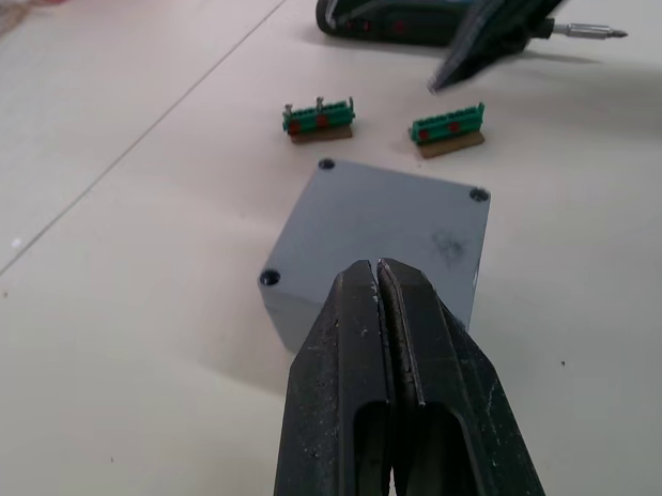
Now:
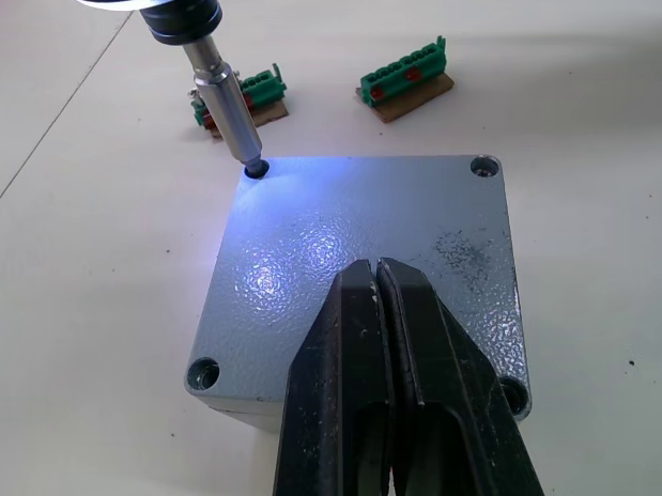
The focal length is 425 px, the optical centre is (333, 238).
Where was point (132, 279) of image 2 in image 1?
[216, 227]
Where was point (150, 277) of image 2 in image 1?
[229, 228]
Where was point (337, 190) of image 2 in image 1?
[376, 186]
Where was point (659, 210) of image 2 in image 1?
[614, 261]
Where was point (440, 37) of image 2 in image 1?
[481, 103]
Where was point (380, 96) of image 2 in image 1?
[425, 138]
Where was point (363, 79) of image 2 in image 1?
[414, 122]
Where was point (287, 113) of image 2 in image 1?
[351, 136]
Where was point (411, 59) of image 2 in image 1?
[454, 115]
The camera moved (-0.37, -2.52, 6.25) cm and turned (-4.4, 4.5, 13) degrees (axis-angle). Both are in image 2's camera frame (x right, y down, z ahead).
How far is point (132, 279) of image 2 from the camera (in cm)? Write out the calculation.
Same point in image 1: (216, 227)
Lens distortion: small
With the camera's turn undone = (216, 227) rotated by (4.4, -4.5, -13) degrees = (176, 225)
Disparity in y = 225 - 279 = -54 px
Pixels from centre = 225 - 238 = -13 px
Depth = (focal length * move down - pixels from centre * move ahead) / disparity = (425 * (-2.52) - (-13) * 6.25) / (-54) = (-1071 - (-81.25)) / (-54) = -989.75 / (-54) = 18.3 cm
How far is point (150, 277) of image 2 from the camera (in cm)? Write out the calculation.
Same point in image 1: (229, 228)
Lens distortion: small
With the camera's turn undone = (229, 228) rotated by (4.4, -4.5, -13) degrees = (189, 223)
Disparity in y = 223 - 277 = -54 px
Pixels from centre = 223 - 238 = -15 px
Depth = (focal length * move down - pixels from centre * move ahead) / disparity = (425 * (-2.52) - (-15) * 6.25) / (-54) = (-1071 - (-93.75)) / (-54) = -977.25 / (-54) = 18.1 cm
